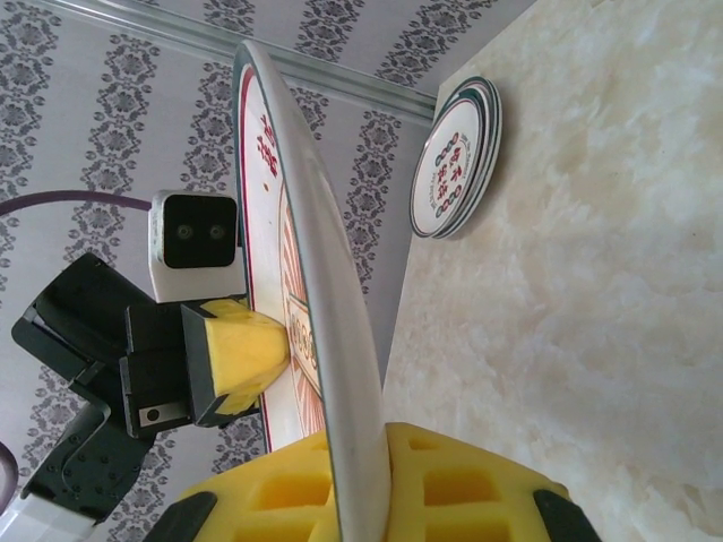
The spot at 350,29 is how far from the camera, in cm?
62.2
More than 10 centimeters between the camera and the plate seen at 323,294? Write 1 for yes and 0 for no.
0
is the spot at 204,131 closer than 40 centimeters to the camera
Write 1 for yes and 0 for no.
0
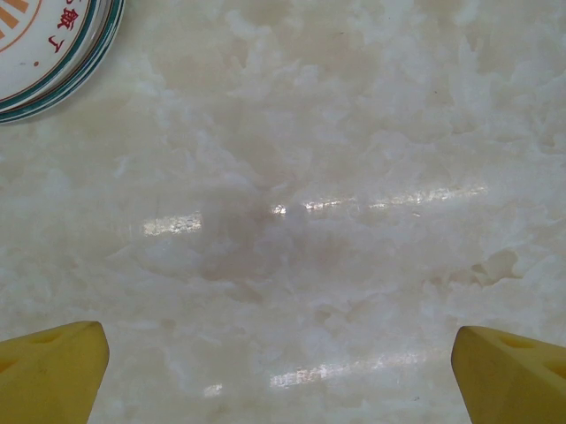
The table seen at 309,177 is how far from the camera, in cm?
26.6
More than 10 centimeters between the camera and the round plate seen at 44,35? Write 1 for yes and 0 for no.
1
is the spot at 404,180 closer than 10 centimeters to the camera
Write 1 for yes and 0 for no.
0
